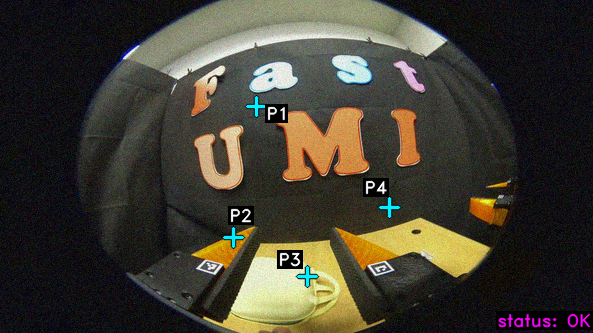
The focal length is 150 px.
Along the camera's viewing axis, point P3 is 31 cm out.
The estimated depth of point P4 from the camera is 64 cm.
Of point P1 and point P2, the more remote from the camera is point P1.
